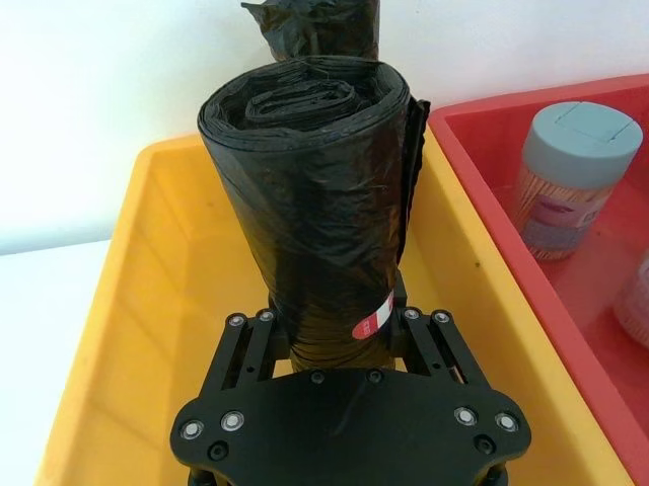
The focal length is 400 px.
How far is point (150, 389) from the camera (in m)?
0.190
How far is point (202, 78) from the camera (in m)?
0.234
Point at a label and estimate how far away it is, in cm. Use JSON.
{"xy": [374, 320], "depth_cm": 14.1}
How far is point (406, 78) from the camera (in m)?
0.241
